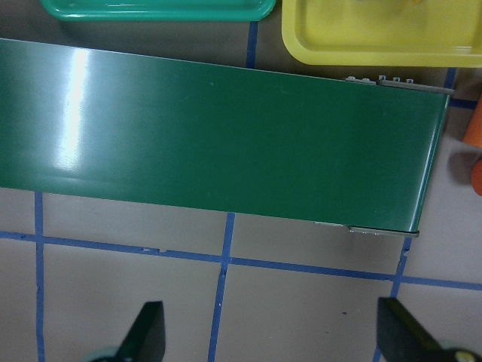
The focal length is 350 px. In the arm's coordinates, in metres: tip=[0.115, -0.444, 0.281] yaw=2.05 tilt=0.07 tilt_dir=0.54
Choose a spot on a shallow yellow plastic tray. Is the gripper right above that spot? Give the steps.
Shallow yellow plastic tray: pixel (424, 33)
Where the gripper would land: (253, 197)
Offset right in the picture: about 0.201 m
Offset up in the picture: about 0.175 m
Picture right, in the arm's axes = (cos(yaw), sin(yaw)) = (cos(2.05), sin(2.05)) = (-0.461, 0.887)
Picture up, in the arm's axes = (-sin(yaw), cos(yaw)) = (-0.887, -0.461)
Move = offset right * picture right + offset up * picture up = 0.201 * (-0.461, 0.887) + 0.175 * (-0.887, -0.461) = (-0.248, 0.098) m
New position = tip + move = (0.115, -0.444) + (-0.248, 0.098) = (-0.133, -0.346) m
Length of the move = sqrt((-0.248)^2 + 0.098^2) = 0.267 m
Lined up (within 0.02 m)? 0.267 >= 0.02, so no
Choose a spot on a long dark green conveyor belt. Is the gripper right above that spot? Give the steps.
Long dark green conveyor belt: pixel (104, 124)
Where the gripper would land: (253, 197)
Offset right in the picture: about -0.149 m
Offset up in the picture: about 0.081 m
Picture right, in the arm's axes = (cos(yaw), sin(yaw)) = (cos(2.05), sin(2.05)) = (-0.461, 0.887)
Picture up, in the arm's axes = (-sin(yaw), cos(yaw)) = (-0.887, -0.461)
Move = offset right * picture right + offset up * picture up = -0.149 * (-0.461, 0.887) + 0.081 * (-0.887, -0.461) = (-0.003, -0.170) m
New position = tip + move = (0.115, -0.444) + (-0.003, -0.170) = (0.112, -0.614) m
Length of the move = sqrt((-0.003)^2 + (-0.170)^2) = 0.170 m
Lined up (within 0.02 m)? 0.170 >= 0.02, so no
